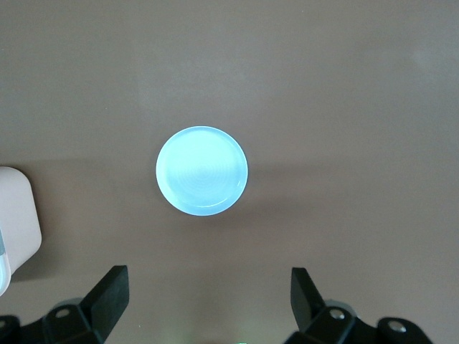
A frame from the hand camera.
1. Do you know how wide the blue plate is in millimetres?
Approx. 185 millimetres.
